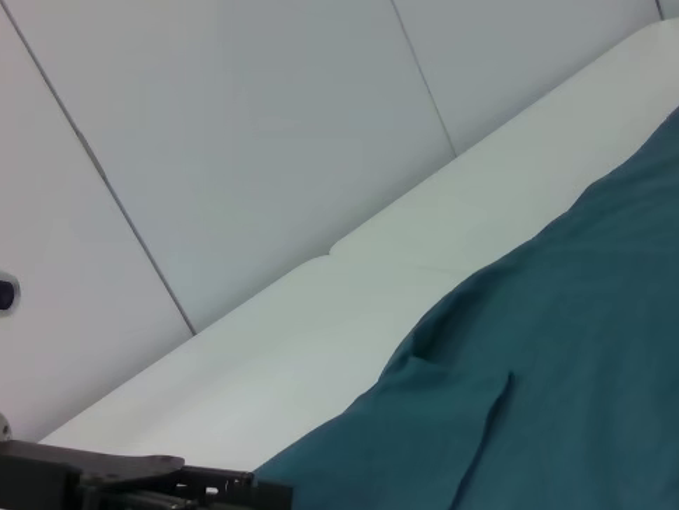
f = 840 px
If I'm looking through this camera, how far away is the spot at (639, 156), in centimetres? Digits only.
72.9
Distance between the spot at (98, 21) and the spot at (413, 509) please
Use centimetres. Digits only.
56.3
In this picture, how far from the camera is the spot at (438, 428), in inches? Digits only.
19.6
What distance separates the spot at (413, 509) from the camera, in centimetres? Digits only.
44.4
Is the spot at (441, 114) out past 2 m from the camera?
No
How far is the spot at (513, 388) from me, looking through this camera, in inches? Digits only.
19.9
